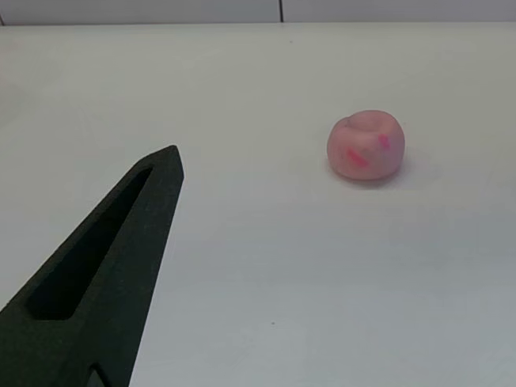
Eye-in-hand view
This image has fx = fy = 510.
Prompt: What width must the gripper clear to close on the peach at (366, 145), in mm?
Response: My estimate is 61 mm.

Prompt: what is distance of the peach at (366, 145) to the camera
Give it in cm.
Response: Somewhere near 39.1 cm.

